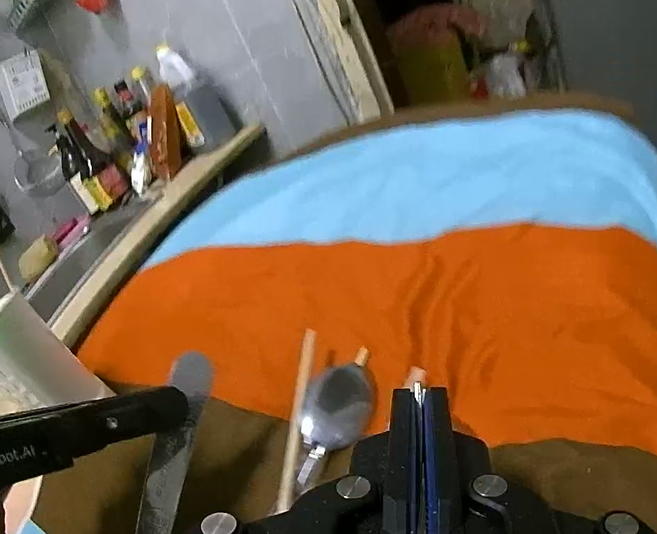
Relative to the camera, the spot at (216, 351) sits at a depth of 29.9 cm.
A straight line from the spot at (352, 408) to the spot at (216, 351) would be 13.2 cm long.
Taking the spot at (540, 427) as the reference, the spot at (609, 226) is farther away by 7.1 cm.
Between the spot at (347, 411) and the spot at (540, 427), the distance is 9.3 cm.
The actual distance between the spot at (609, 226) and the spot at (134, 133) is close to 98.7 cm.
